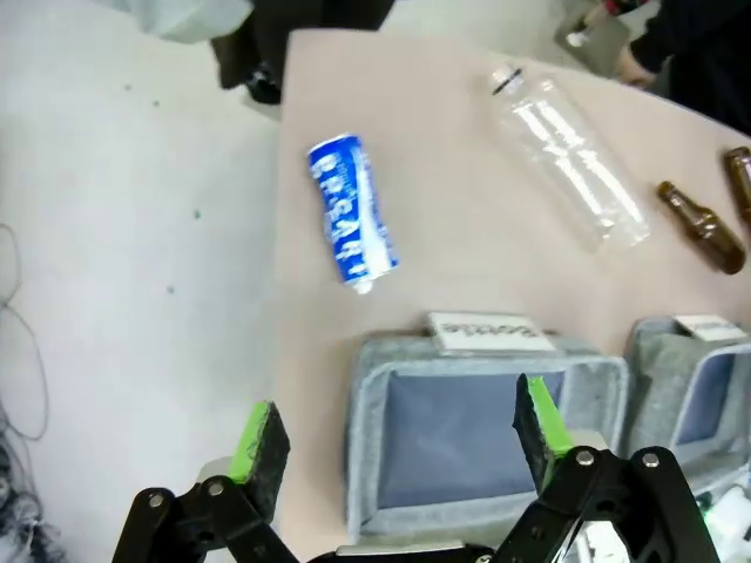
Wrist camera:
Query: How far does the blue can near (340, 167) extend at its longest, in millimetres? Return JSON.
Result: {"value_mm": 131}
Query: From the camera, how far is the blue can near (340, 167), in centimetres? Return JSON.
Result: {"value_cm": 36}
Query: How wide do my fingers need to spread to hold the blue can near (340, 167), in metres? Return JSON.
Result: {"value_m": 0.05}
